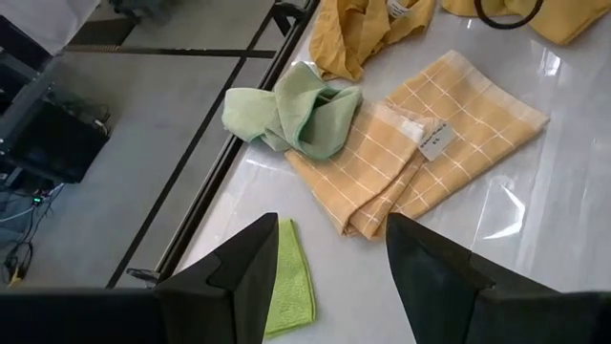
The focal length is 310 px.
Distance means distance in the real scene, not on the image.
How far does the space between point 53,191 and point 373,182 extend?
3.220m

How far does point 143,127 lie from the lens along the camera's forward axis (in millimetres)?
2511

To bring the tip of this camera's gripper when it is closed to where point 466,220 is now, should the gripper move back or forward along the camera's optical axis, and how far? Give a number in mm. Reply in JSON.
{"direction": "forward", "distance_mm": 268}

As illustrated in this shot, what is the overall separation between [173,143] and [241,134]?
6.171 feet

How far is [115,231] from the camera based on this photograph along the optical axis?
6.868 ft

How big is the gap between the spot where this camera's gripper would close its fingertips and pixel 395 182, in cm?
32.9

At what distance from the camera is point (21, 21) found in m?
3.279

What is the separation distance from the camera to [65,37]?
3619 millimetres

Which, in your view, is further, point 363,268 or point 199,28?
point 199,28

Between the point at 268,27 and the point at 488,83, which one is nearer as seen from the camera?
the point at 488,83

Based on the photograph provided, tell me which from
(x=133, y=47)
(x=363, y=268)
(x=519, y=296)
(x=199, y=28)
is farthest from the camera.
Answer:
(x=133, y=47)

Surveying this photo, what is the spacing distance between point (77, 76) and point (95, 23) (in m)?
1.032

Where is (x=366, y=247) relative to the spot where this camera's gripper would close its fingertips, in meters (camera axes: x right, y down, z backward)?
(0.068, 0.078, -0.307)

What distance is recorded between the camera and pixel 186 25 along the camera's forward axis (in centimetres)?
299.2

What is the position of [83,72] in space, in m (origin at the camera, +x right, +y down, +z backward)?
(-2.620, -1.198, -3.571)

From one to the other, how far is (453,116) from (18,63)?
3.268 metres

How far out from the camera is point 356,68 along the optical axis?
1.761 ft

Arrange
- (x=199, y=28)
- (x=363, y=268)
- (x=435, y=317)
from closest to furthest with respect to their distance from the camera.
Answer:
(x=435, y=317) < (x=363, y=268) < (x=199, y=28)

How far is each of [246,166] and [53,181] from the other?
2809 mm

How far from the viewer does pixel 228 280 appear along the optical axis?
6.1cm

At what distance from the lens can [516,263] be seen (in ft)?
1.107

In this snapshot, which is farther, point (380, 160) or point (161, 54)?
point (161, 54)

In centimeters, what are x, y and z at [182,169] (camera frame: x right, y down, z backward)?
(-83.4, -3.5, -205.9)

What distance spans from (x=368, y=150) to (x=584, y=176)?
0.251 metres

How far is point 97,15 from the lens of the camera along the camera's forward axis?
4156mm

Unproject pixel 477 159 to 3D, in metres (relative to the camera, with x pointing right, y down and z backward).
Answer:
(0.216, -0.020, -0.390)

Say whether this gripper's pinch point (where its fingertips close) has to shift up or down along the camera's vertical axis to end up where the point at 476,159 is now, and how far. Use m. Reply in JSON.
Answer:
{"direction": "up", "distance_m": 0.039}
